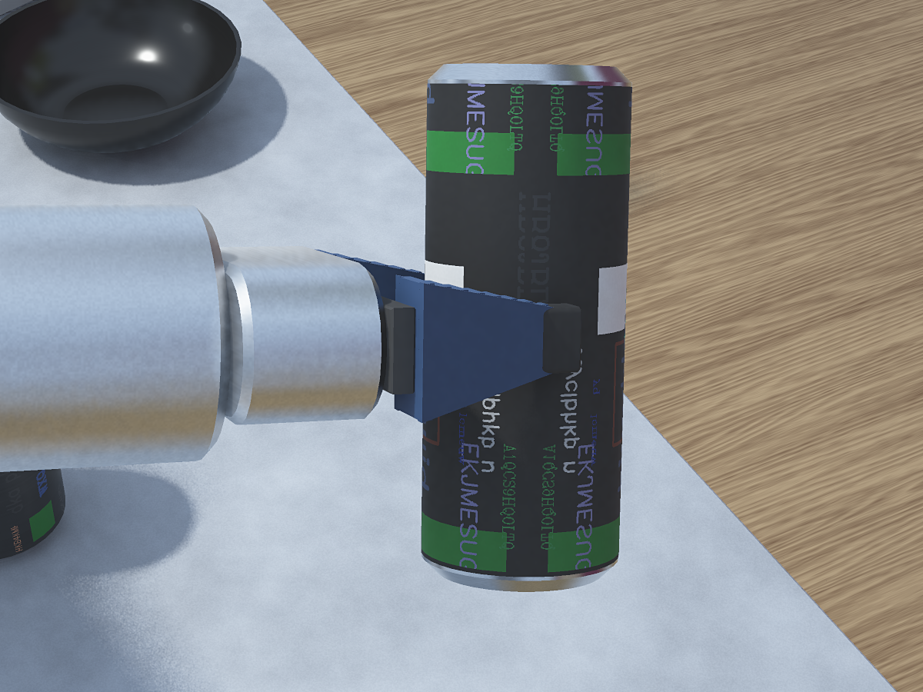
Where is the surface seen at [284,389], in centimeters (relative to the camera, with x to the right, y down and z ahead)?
(-4.0, 1.0, 41.0)

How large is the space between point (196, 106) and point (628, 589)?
40.6 cm

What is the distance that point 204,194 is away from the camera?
1041 mm

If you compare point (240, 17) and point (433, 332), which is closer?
point (433, 332)

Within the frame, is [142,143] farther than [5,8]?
No

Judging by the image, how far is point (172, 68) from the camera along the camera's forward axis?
1127mm

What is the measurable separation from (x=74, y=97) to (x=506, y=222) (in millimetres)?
723

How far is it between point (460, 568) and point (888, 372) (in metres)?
1.785

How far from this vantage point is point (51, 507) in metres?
0.817

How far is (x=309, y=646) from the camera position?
782mm

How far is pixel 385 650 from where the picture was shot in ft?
2.563

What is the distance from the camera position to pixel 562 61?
271.0 centimetres

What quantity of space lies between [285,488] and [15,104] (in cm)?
36.1

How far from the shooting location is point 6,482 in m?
0.785

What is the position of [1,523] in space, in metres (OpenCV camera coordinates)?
(-0.204, 0.079, 0.797)

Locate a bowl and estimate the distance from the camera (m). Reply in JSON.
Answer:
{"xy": [114, 70], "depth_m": 1.131}

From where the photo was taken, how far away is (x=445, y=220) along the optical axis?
454 millimetres

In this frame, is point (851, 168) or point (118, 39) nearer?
point (118, 39)
